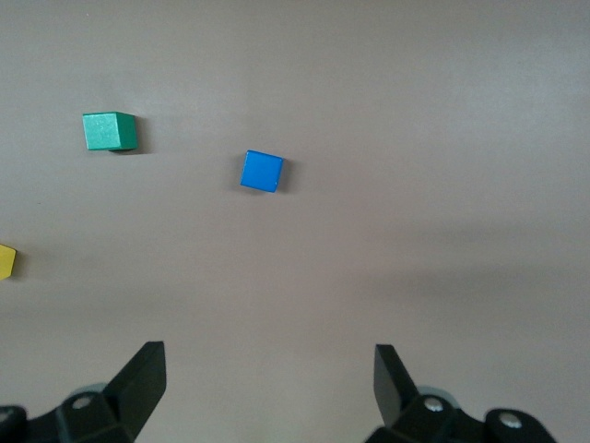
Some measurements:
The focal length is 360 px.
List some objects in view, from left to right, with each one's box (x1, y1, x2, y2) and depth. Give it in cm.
1. yellow block: [0, 245, 17, 281]; 55.6 cm
2. green cube: [83, 112, 137, 150]; 48.7 cm
3. blue cube: [241, 150, 283, 193]; 46.5 cm

